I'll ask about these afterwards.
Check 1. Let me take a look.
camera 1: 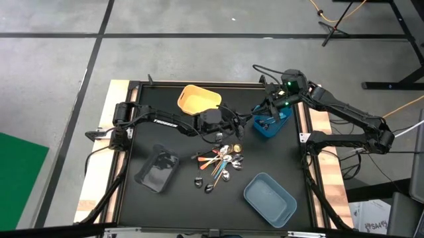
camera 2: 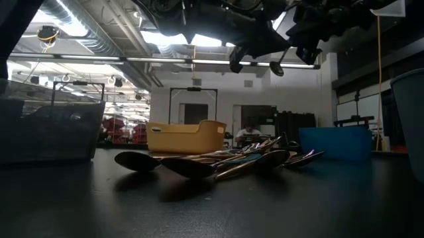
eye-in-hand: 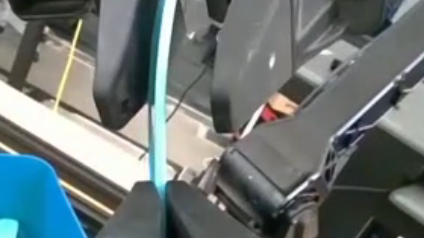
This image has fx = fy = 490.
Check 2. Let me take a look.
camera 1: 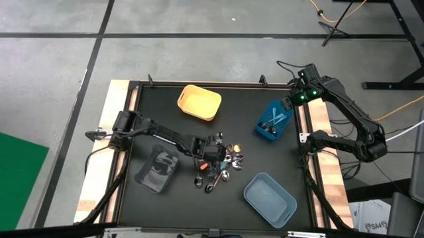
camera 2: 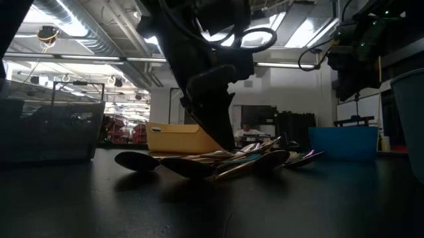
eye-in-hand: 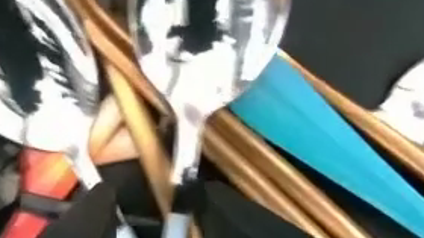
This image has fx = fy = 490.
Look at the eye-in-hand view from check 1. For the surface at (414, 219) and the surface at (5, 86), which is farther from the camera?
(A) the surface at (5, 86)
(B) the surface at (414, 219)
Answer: B
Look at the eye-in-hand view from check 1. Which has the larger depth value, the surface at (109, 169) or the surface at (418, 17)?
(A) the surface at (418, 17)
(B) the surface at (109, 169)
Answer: B
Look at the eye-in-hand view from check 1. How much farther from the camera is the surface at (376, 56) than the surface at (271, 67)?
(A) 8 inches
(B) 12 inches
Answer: B
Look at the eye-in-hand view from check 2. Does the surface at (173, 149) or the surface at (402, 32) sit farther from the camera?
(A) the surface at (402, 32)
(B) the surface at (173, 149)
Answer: A
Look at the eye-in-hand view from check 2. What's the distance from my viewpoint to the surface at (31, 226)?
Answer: 4 inches
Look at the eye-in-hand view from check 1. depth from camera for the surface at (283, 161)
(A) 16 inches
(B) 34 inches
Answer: A
